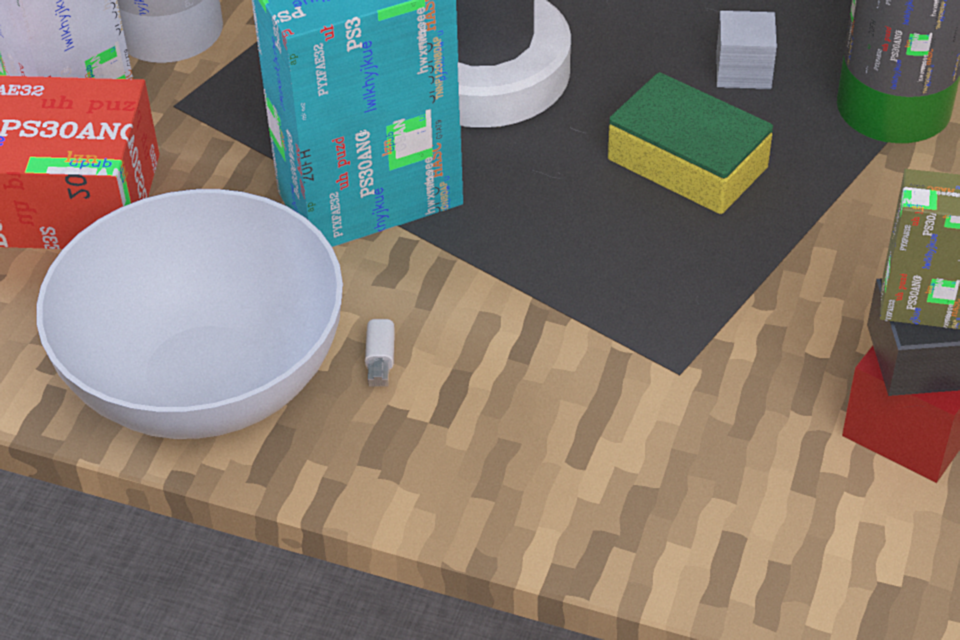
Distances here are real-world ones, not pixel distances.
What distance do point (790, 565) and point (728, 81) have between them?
1.278 feet

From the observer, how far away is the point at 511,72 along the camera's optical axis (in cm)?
121.8

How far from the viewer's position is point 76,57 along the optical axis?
1.217 meters

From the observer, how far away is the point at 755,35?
123.7 cm

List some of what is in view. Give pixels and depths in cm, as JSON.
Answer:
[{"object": "bowl", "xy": [191, 312], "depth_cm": 111.9}, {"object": "cube", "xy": [746, 49], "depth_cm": 123.2}]

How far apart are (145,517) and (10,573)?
166 millimetres

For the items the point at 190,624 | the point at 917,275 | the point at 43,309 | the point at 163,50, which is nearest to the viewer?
the point at 917,275

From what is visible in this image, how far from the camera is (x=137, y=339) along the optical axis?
1104 millimetres

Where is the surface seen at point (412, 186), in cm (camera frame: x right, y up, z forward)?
(-4.2, 8.3, 115.4)

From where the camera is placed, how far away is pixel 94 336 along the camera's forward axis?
1086 mm

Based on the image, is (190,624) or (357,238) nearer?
(357,238)

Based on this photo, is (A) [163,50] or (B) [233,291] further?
(A) [163,50]

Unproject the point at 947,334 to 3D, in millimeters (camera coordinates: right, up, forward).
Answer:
(244, -8, 972)

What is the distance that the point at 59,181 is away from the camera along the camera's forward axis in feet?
3.680

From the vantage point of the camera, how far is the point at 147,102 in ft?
3.888

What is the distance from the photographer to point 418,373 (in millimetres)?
1092

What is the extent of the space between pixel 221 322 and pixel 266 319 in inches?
1.09

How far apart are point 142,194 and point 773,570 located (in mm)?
466
